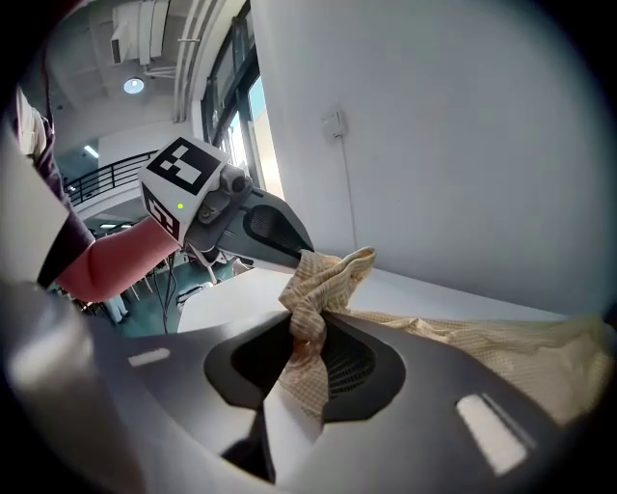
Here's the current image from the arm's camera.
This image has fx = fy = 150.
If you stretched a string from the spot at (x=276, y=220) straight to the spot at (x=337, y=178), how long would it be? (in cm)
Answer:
They're about 42 cm apart.
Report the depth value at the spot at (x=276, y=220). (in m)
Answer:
Maybe 0.18 m.
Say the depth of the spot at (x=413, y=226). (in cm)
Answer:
It's 37 cm away.
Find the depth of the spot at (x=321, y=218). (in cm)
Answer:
The camera is 63 cm from the spot at (x=321, y=218).
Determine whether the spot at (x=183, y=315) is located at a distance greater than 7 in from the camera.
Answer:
yep
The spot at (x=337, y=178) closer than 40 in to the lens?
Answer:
yep
